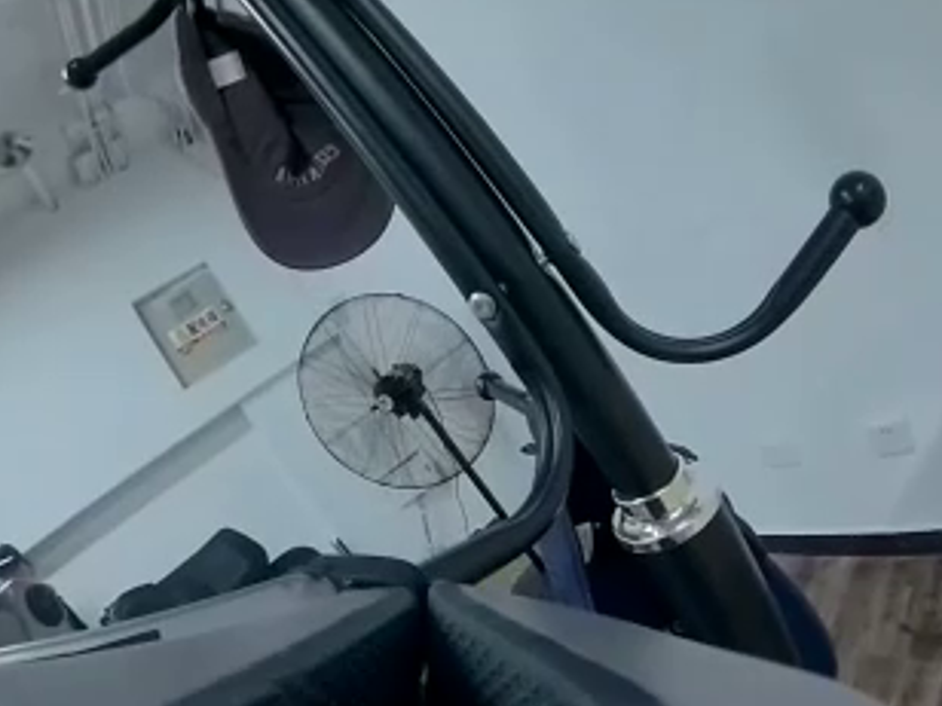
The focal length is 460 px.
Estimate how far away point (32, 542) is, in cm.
191.1
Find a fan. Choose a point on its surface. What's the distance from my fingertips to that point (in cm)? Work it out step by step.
Where the fingertips would meet: at (388, 574), depth ≈ 10.7 cm
Fan: at (389, 377), depth ≈ 179.2 cm
Ahead = object depth - fingertip depth = 179.2 - 10.7 = 168.5 cm
Right of the fingertips ≈ -9.8 cm
Down from the fingertips ≈ 3.1 cm
Straight-line distance = √(ahead² + right² + down²) = √(168.5² + (-9.8)² + 3.1²) = 168.8 cm
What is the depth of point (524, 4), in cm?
100.6
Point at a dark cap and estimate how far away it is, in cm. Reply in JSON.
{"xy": [313, 206], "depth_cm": 40.2}
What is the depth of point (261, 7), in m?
0.186
